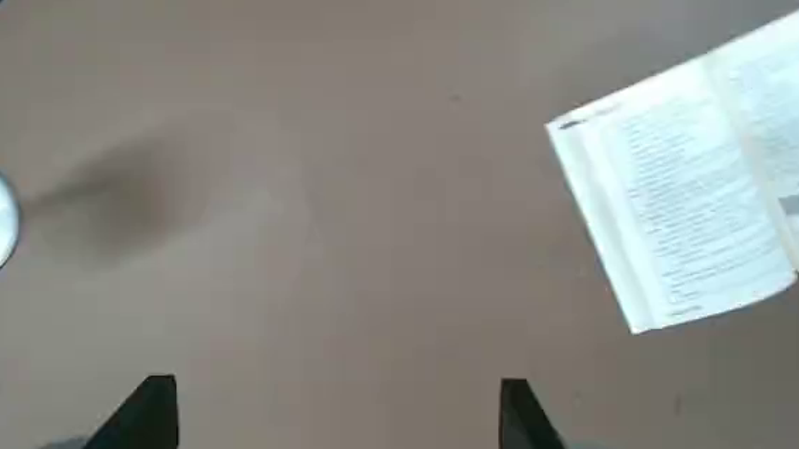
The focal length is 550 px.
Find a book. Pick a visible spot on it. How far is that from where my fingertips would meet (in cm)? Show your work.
Where the fingertips would meet: pixel (341, 386), depth ≈ 15.6 cm
Book: pixel (693, 165), depth ≈ 52.8 cm
Ahead = object depth − fingertip depth = 52.8 − 15.6 = 37.2 cm
Right of the fingertips ≈ 32.2 cm
Down from the fingertips ≈ -9.2 cm
Total distance = √(ahead² + right² + down²) = √(37.2² + 32.2² + (-9.2)²) = 50.1 cm
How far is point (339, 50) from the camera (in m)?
0.58
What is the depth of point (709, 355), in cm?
56.9
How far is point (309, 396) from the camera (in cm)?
60.6
